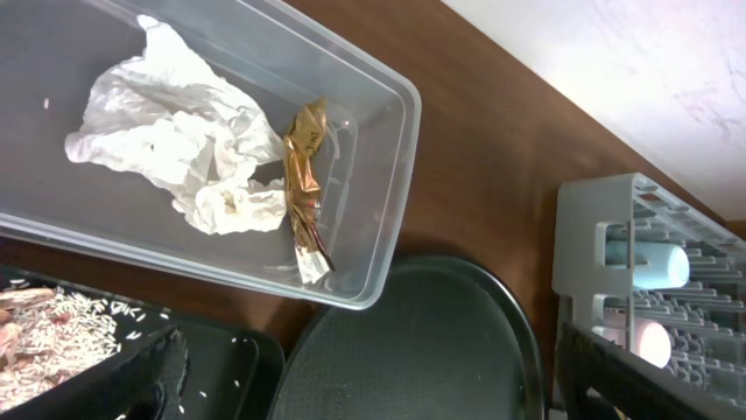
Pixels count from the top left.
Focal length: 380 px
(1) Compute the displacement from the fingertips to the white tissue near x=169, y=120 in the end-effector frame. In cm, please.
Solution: left 14.2 cm, up 1.3 cm and forward 19.2 cm
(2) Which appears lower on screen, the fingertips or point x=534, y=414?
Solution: point x=534, y=414
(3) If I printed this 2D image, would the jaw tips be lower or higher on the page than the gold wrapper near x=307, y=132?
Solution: lower
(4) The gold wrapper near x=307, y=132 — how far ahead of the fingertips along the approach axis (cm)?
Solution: roughly 25.4 cm
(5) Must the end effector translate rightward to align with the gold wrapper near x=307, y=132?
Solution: no
